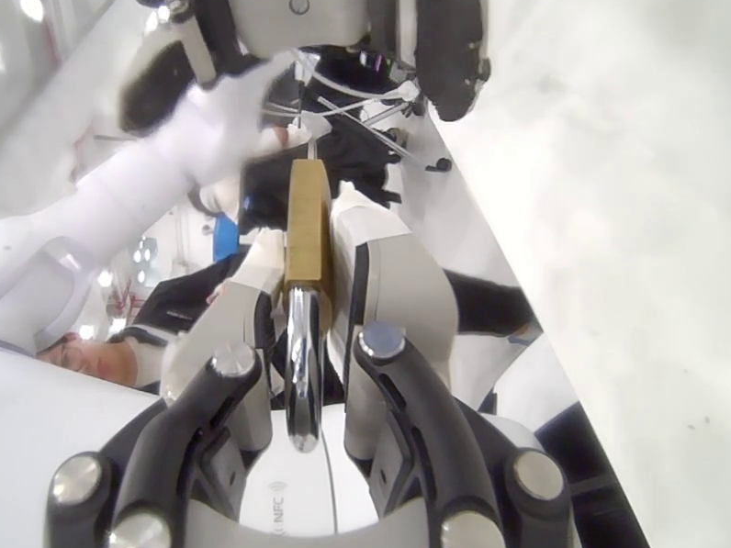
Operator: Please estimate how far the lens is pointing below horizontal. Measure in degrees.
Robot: 15
